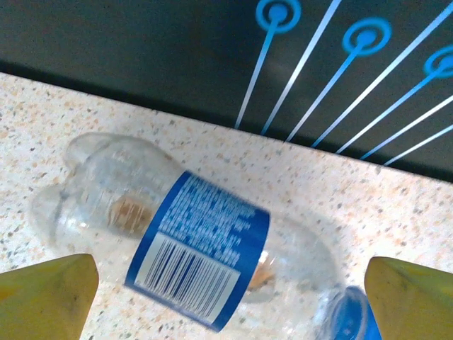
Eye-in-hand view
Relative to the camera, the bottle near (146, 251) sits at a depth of 9.7cm.
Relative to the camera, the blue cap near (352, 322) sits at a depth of 11.8cm.
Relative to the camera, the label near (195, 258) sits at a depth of 9.6cm.
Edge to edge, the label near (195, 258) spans 4.0cm.
